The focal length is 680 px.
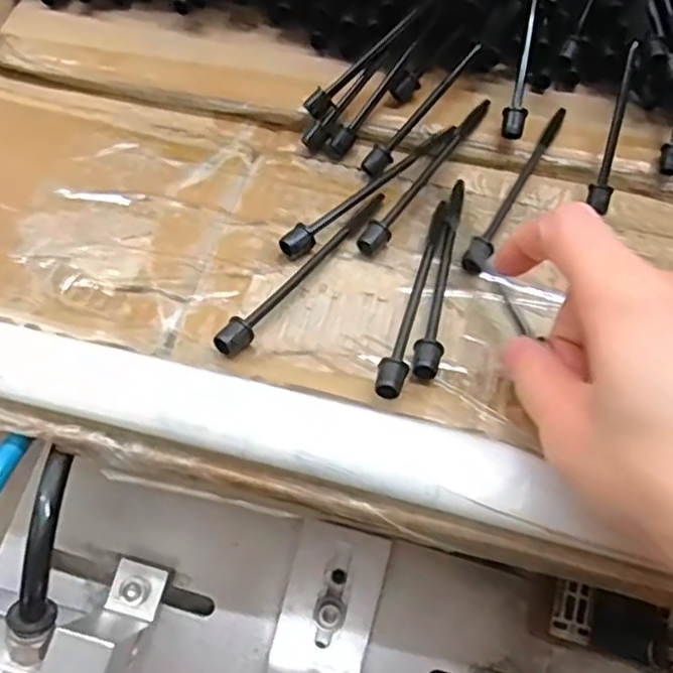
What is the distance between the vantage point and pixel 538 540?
0.212 metres

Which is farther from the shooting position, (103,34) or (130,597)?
(103,34)

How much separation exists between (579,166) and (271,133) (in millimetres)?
140

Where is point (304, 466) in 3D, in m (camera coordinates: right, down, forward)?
(-0.010, 0.041, 0.214)

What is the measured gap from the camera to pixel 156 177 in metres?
0.291

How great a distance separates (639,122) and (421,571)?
0.741 ft

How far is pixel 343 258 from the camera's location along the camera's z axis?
276 millimetres

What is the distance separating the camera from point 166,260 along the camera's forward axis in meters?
0.268

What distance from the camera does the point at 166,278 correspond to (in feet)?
0.864

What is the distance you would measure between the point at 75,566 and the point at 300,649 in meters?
0.107

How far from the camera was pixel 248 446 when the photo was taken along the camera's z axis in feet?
0.703

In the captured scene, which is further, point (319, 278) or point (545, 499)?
point (319, 278)

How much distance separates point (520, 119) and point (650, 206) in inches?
2.81

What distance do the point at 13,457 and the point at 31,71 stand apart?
0.191m

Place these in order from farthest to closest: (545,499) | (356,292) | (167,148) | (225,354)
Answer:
(167,148) > (356,292) > (225,354) > (545,499)

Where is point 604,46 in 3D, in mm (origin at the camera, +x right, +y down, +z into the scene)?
(122, -132, 307)

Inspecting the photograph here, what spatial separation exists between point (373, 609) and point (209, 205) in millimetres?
181

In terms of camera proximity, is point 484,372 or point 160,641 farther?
point 160,641

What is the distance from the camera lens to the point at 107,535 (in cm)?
28.5

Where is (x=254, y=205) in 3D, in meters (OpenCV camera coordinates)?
(-0.035, -0.056, 0.286)

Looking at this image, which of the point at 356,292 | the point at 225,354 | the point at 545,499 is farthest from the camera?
the point at 356,292

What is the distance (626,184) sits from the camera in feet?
1.004

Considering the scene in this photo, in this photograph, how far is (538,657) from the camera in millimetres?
280
